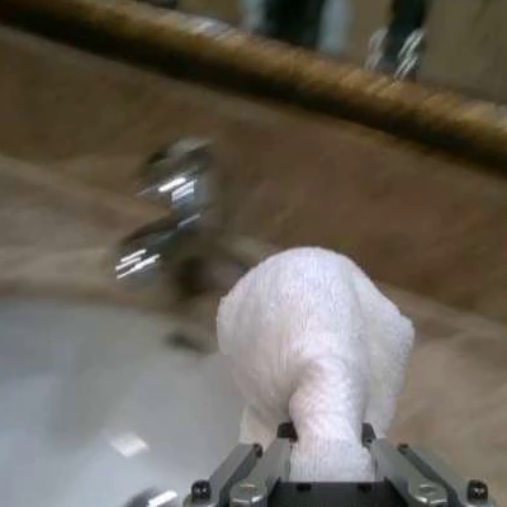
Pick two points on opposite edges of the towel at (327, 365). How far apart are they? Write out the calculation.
Physical span ≈ 9.4 cm
Endpoints: (230, 365), (406, 365)
Span in the image = 406 − 230 = 176 px
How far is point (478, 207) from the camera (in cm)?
39.9
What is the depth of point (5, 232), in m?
0.428
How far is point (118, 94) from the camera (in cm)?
43.7
